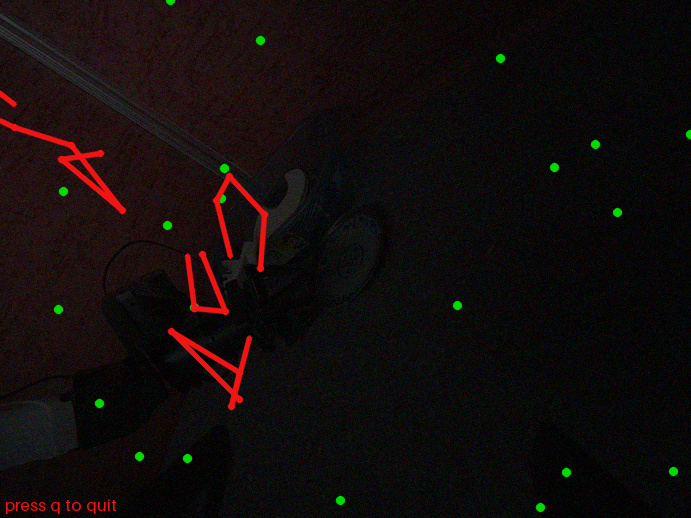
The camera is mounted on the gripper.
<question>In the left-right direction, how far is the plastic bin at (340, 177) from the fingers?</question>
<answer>left by 52 mm</answer>
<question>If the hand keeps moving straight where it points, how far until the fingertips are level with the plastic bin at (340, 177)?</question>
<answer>~440 mm</answer>
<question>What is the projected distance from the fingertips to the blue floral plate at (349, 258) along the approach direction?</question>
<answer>~353 mm</answer>
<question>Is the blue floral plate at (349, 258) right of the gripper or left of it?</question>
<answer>left</answer>
